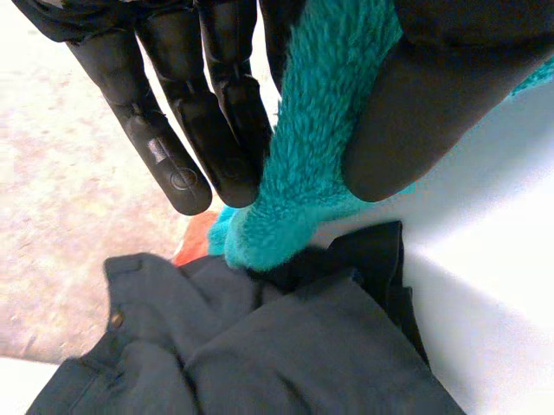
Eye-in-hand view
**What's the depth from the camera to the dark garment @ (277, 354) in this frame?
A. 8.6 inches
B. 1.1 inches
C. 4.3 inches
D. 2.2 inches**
A

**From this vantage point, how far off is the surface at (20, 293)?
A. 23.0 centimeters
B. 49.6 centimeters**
B

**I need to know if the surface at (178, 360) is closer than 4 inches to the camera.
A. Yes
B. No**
B

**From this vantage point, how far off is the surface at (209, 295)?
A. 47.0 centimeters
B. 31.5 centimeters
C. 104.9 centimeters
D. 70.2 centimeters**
B

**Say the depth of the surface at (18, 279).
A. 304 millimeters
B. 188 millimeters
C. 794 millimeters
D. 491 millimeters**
D

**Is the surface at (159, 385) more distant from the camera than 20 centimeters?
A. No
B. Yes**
B

